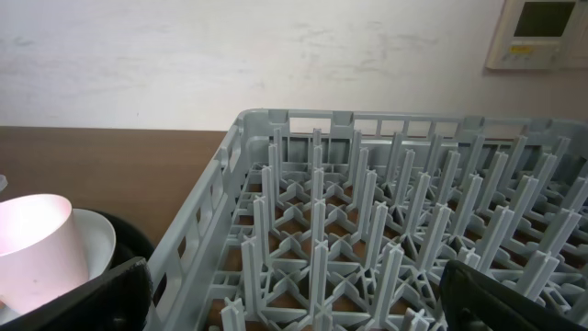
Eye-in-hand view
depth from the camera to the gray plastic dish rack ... 364 mm
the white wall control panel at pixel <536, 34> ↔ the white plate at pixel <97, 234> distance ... 753 mm
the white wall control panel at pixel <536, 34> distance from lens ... 528 mm
